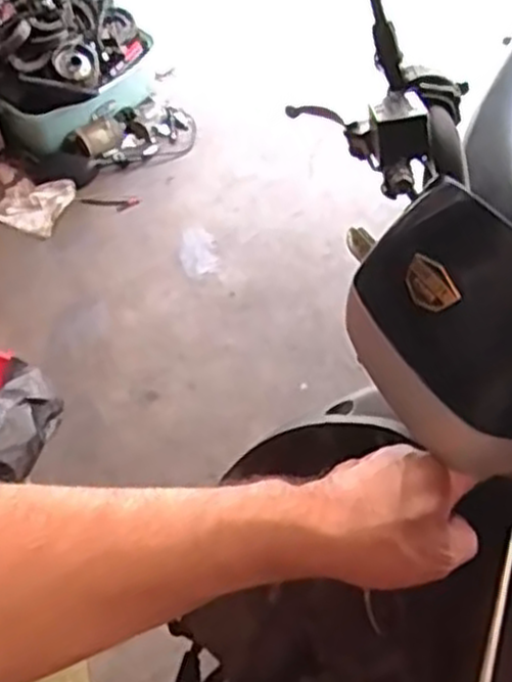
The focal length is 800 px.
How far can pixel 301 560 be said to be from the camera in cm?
40.7

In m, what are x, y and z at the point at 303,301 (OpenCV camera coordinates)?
(0.108, -0.094, 1.824)

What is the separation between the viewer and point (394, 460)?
0.461 meters

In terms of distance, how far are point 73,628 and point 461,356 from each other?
0.870 feet

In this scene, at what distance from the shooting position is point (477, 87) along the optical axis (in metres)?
1.134

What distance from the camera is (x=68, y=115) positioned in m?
1.883

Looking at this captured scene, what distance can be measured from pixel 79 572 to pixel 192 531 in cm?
5.6

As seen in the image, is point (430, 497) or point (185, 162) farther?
point (185, 162)

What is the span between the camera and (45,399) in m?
1.256

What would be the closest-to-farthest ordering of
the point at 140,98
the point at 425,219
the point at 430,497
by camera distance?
the point at 430,497
the point at 425,219
the point at 140,98

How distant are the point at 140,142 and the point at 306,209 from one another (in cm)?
46.9

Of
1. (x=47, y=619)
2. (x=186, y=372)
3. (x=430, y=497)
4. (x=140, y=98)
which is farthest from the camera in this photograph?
(x=140, y=98)

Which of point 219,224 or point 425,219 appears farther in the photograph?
point 219,224

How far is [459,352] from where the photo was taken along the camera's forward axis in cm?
48.3

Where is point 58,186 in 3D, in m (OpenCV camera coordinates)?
(-0.477, -0.376, 1.907)

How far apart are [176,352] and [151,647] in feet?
1.920

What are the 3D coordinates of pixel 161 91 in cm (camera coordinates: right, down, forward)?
(-25.8, -68.7, 213.9)

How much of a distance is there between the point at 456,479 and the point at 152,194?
1.605 meters

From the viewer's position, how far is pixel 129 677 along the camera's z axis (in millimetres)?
1325

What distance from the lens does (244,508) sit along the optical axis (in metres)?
0.395

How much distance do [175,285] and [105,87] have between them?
1.852 feet

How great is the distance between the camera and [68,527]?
0.350 metres

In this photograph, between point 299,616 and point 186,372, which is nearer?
point 299,616
